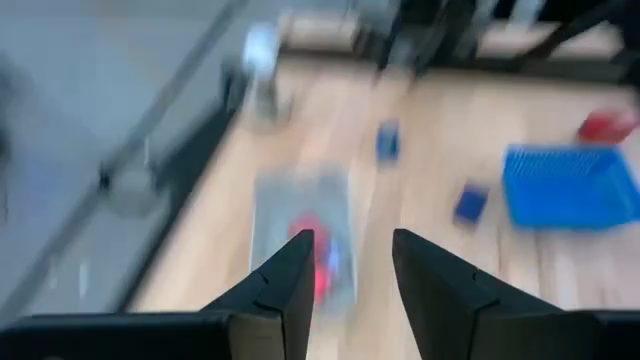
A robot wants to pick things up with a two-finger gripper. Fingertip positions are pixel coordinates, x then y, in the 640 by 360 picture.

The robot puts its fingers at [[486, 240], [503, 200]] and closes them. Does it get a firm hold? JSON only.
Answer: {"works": false, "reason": "misses"}

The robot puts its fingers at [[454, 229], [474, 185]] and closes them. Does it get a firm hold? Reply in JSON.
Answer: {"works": true}

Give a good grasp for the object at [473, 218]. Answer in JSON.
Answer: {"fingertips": [[451, 201], [487, 215]]}

